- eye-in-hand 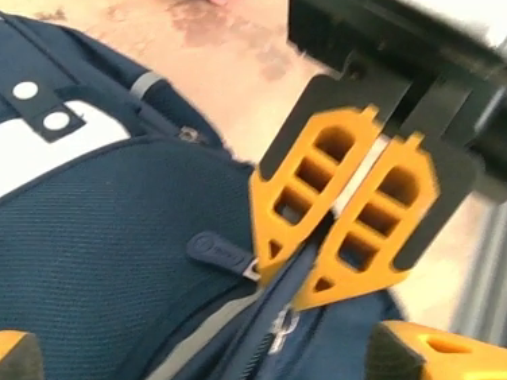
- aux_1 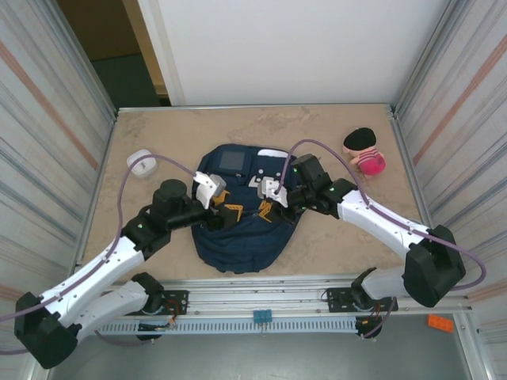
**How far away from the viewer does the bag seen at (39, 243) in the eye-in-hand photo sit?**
It's 9.1 inches away.

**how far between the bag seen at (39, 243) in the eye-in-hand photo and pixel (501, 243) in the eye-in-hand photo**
About 16.2 inches.

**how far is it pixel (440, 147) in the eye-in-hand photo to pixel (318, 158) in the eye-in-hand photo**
Somewhere around 1.4 inches.

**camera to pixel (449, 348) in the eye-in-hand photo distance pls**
Somewhere near 3.3 inches.

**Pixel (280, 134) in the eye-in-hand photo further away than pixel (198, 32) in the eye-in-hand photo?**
no

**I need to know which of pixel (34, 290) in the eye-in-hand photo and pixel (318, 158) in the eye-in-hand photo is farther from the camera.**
I'd go with pixel (34, 290) in the eye-in-hand photo.

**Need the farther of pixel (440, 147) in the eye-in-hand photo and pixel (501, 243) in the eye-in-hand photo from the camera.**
Pixel (501, 243) in the eye-in-hand photo is deeper.

